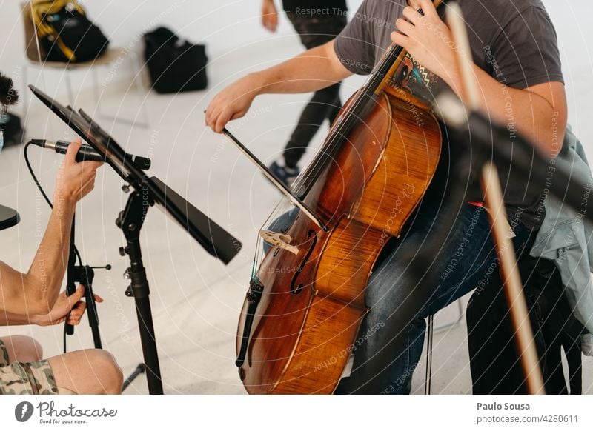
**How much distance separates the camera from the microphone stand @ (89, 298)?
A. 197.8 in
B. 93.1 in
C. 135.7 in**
B. 93.1 in

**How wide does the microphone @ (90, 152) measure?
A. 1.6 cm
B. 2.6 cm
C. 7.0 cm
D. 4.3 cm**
B. 2.6 cm

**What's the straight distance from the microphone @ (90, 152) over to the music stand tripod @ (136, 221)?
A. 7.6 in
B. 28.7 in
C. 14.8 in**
A. 7.6 in

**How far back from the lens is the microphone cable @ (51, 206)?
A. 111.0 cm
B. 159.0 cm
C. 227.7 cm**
C. 227.7 cm

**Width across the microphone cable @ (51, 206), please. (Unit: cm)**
0.7 cm

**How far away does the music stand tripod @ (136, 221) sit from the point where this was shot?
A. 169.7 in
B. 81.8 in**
B. 81.8 in

